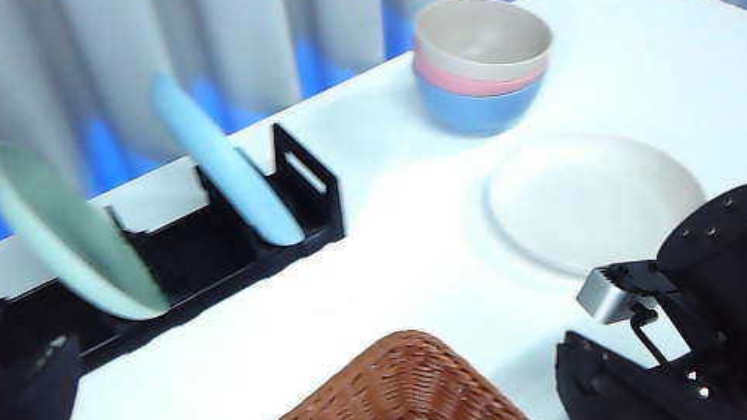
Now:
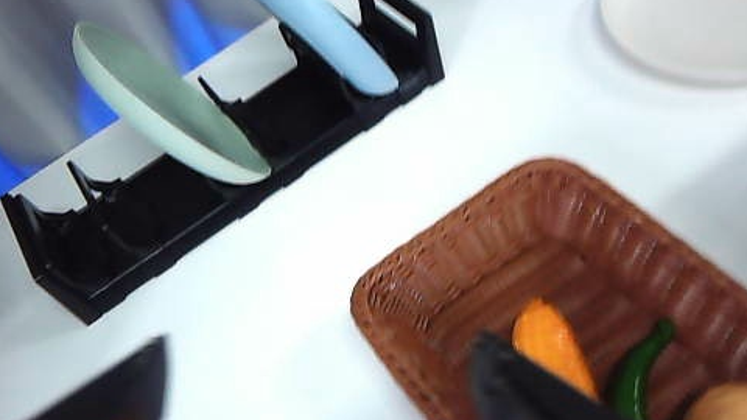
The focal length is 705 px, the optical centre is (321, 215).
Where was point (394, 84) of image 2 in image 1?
[298, 237]
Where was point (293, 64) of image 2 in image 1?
[205, 203]
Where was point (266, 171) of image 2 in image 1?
[162, 309]
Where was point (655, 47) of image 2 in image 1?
[534, 234]
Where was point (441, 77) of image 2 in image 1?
[343, 235]
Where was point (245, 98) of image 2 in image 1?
[150, 231]
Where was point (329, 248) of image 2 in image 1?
[215, 393]
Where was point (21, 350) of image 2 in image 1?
out of view
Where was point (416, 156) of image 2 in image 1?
[311, 308]
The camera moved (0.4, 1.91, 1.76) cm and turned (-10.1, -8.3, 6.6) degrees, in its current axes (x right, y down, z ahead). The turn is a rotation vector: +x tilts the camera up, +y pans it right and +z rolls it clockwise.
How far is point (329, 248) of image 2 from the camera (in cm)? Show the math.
Match in image 1: (215, 393)
Lens distortion: small
Without the rotation = (215, 393) rotated by (10.1, 8.3, -6.6) degrees = (333, 269)
Disparity in y = 269 - 248 = 21 px
Pixels from centre = 269 - 215 = 54 px
Depth = (focal length * move down - pixels from centre * move ahead) / disparity = (705 * 1.91 - 54 * 1.76) / 21 = (1346.55 - 95.04) / 21 = 1251.51 / 21 = 59.6 cm
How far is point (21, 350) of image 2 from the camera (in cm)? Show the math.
Match in image 1: out of view, so can't triangulate
Estimated depth: about 64.2 cm
